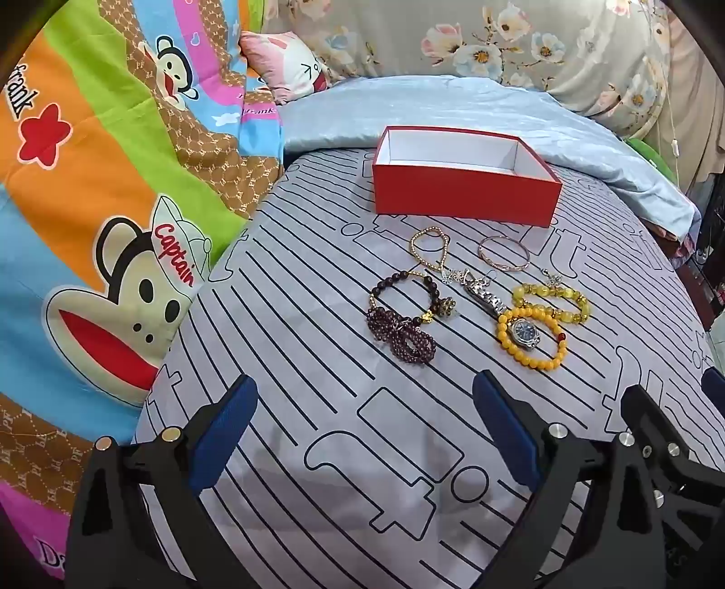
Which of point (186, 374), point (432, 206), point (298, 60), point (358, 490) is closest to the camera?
point (358, 490)

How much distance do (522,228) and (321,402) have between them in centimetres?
29.7

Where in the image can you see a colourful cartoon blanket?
(90, 204)

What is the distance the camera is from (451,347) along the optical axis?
0.21 meters

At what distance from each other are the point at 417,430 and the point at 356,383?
5.7 centimetres

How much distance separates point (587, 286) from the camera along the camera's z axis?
9.10 inches

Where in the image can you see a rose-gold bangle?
[504,259]

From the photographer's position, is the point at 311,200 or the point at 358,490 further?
the point at 311,200

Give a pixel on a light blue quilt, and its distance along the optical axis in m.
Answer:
(453,113), 0.549 m

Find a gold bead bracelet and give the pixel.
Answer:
(428,247)

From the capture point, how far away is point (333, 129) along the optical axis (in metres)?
0.48

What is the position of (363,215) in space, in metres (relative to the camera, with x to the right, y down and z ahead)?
(0.001, -0.096, 0.333)

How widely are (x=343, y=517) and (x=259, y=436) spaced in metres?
0.08

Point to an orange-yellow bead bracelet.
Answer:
[534,360]

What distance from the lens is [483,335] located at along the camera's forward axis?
0.21 m

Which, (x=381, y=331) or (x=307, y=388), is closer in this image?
(x=307, y=388)

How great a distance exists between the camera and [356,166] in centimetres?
42.9

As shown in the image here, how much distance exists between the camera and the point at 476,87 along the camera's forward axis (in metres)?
0.82

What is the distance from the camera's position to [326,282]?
265 mm

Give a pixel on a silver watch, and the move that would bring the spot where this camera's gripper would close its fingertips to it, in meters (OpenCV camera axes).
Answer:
[523,333], offset (0.134, -0.002, 0.072)

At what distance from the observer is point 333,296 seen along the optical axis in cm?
25.4

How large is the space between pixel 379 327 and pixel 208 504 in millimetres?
197

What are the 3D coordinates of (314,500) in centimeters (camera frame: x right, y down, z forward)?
(-3.1, 13.2, 14.1)
